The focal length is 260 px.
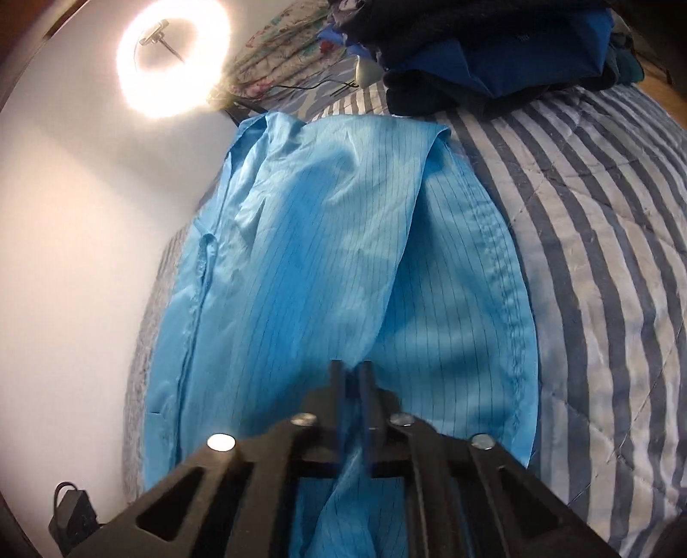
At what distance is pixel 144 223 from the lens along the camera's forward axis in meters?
0.562

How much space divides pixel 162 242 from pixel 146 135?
379mm

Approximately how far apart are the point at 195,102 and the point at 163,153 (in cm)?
30.1

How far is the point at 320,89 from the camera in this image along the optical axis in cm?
55.0

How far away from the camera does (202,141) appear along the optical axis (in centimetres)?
72.4

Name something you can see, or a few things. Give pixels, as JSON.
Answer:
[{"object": "grey-striped bedspread", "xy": [601, 258]}]

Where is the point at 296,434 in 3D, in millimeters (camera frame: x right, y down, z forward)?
(-15, 43, 73)

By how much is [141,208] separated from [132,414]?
54.1 centimetres

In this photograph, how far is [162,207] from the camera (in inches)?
24.05

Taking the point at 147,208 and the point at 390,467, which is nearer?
the point at 390,467

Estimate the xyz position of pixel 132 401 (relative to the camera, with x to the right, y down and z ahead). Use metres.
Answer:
(-0.426, 0.212, 0.373)

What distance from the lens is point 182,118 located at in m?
0.650

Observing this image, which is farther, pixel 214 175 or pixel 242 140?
pixel 214 175

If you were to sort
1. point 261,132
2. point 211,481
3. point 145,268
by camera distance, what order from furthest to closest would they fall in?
point 145,268 > point 261,132 > point 211,481

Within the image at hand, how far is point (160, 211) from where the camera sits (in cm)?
60.4

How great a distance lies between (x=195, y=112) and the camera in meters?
0.691

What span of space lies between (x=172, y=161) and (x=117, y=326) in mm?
531

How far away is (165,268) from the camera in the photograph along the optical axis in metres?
0.521
